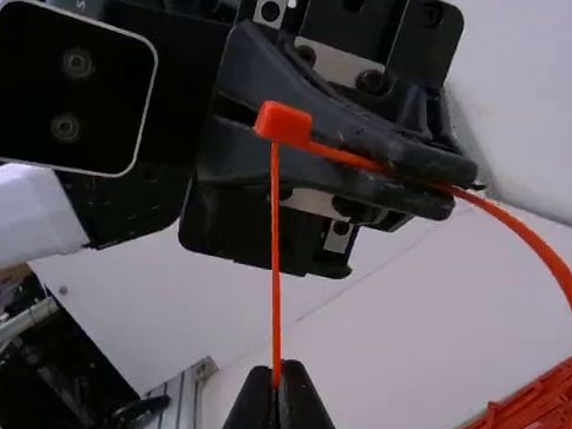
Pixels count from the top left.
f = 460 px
Q: Tell me whether the point at 149,422 is closer to the camera than the point at 511,282.
(a) No
(b) Yes
A: a
Q: In this picture, how far from the camera is the point at 360,231?
(a) 0.880 metres
(b) 3.185 metres
(c) 1.674 metres
(d) 0.462 metres
A: a
Q: Estimate the camera's range to the point at 418,205.
(a) 0.052 metres
(b) 0.078 metres
A: b
Q: How far is the point at 334,15 from where the picture was taken?
(a) 0.311 metres
(b) 0.146 metres
A: b
